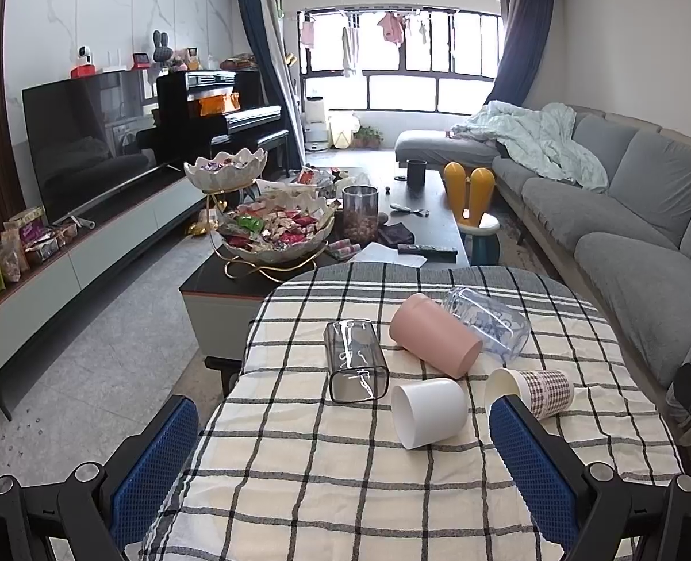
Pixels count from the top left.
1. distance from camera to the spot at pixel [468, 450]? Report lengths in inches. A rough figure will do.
approximately 13 inches
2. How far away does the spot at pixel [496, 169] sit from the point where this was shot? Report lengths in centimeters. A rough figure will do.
approximately 219 centimeters
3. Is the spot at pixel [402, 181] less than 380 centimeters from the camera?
yes
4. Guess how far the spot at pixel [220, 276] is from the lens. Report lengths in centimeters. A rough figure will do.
approximately 83 centimeters
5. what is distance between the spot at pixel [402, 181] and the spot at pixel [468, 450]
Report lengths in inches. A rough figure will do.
approximately 55 inches
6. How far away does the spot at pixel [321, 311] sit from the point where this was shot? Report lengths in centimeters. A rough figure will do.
approximately 55 centimeters
